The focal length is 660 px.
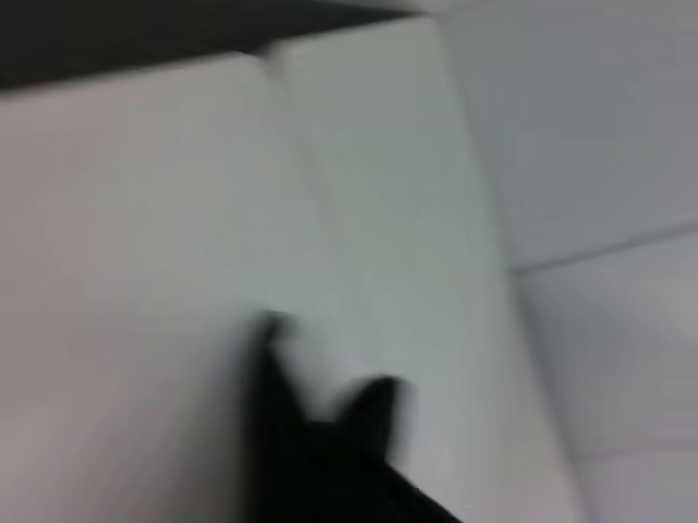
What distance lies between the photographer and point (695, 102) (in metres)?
0.719

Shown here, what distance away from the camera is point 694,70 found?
70.3cm
